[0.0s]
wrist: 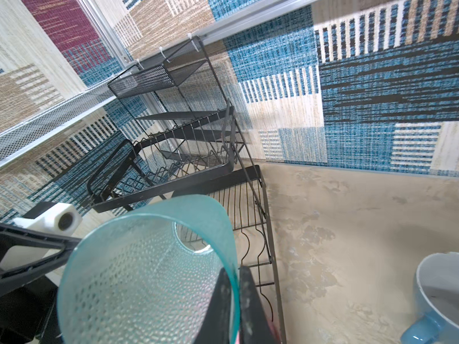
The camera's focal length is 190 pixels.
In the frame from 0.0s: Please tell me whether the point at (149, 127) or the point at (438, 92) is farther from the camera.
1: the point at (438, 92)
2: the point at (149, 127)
2: the point at (149, 127)
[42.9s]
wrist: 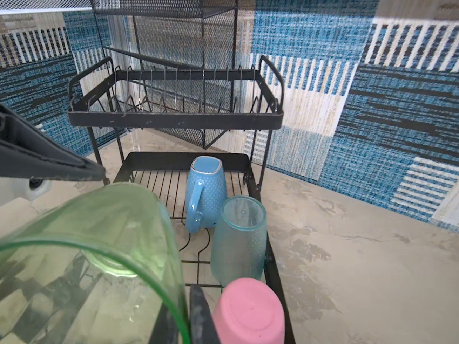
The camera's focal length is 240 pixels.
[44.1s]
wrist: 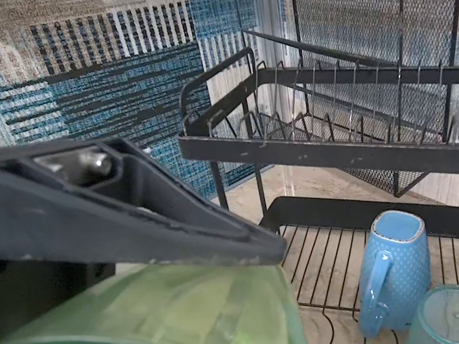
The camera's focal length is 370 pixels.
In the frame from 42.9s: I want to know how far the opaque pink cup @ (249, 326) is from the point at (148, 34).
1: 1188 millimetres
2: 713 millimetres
2: 713 millimetres
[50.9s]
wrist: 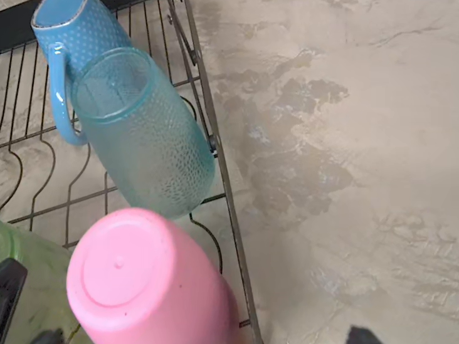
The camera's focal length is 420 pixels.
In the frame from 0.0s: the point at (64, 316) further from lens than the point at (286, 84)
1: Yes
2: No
2: No
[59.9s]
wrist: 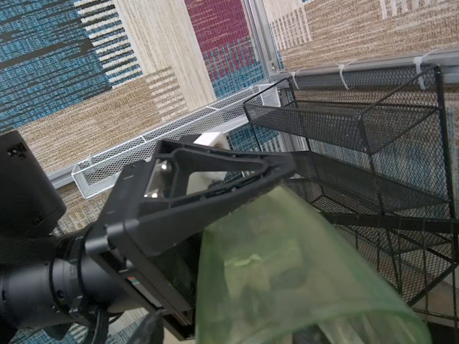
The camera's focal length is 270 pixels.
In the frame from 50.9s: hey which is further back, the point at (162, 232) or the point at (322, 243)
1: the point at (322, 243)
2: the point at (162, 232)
1: the point at (322, 243)
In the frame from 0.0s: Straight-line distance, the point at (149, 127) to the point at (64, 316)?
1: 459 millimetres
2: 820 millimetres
2: 820 millimetres
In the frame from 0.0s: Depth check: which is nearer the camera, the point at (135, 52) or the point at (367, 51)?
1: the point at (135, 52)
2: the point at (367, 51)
2: the point at (367, 51)
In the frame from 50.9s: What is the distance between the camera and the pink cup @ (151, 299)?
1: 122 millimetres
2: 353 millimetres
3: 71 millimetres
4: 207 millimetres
4: 207 millimetres
